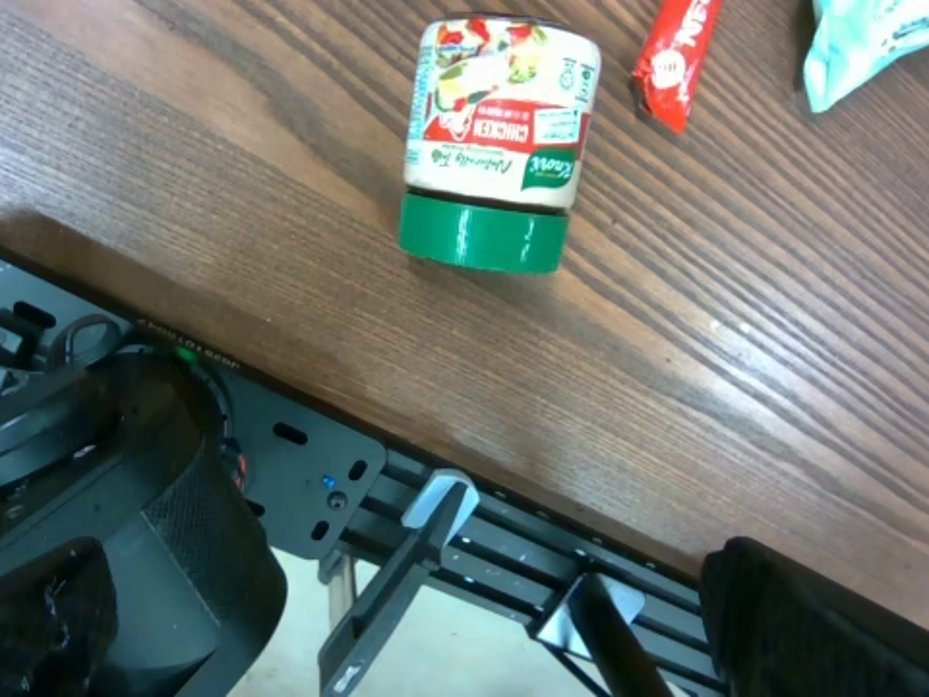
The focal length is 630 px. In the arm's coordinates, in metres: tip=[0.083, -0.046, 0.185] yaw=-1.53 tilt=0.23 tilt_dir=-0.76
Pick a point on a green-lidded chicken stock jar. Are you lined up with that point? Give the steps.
Green-lidded chicken stock jar: pixel (508, 68)
Going straight down, the gripper lands at: (345, 292)
Error right in the image ≈ 0.053 m
Error up in the image ≈ 0.088 m
Image right, in the arm's axes = (cos(yaw), sin(yaw)) = (cos(-1.53), sin(-1.53)) = (0.041, -0.999)
Image up, in the arm's axes = (-sin(yaw), cos(yaw)) = (0.999, 0.041)
Move = error right × image right + error up × image up = 0.053 × (0.041, -0.999) + 0.088 × (0.999, 0.041) = (0.090, -0.049) m
Target = tip + move = (0.083, -0.046) + (0.090, -0.049) = (0.173, -0.095) m
Length of the move = √(0.090² + (-0.049)²) = 0.102 m
Lined up (within 0.02 m)? 0.102 ≥ 0.02, so no
